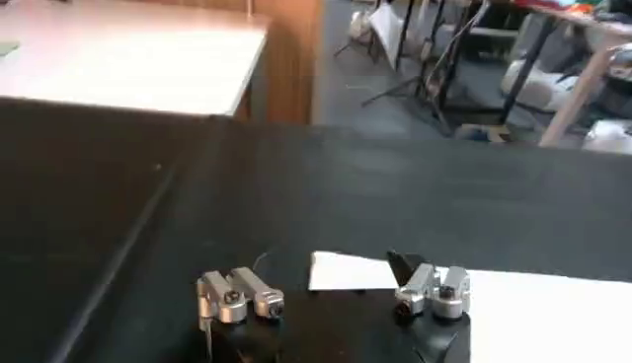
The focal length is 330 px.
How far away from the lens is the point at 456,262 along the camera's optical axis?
0.907ft

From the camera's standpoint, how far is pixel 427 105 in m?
2.48

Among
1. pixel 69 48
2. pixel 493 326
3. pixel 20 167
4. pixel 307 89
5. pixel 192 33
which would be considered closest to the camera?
pixel 493 326

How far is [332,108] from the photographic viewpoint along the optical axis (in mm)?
2345

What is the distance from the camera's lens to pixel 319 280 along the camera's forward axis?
253mm

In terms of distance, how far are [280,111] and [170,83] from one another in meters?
0.49

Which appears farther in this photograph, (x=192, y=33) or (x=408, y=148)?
(x=192, y=33)

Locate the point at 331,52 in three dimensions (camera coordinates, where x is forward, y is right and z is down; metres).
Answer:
(3.314, 0.178, -1.316)

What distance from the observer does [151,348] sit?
20.5 cm

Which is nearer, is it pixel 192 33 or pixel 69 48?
pixel 69 48

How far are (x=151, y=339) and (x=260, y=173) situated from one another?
18.4 cm

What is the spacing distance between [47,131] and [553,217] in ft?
1.84

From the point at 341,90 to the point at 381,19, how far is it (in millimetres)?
1005

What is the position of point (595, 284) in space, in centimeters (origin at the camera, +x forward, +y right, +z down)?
(27.0, 23.5, 8.6)

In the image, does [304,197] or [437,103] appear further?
[437,103]

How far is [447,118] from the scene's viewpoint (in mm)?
2263

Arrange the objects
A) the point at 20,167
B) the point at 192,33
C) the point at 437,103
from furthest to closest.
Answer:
the point at 437,103
the point at 192,33
the point at 20,167

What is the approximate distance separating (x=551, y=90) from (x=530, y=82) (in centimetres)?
15.0

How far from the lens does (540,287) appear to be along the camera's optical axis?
0.26m

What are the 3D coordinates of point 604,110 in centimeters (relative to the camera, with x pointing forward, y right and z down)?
(258.2, 231.8, -56.6)

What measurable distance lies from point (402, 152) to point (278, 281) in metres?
0.23

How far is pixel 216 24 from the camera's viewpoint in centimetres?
78.0

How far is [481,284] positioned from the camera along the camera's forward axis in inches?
10.32
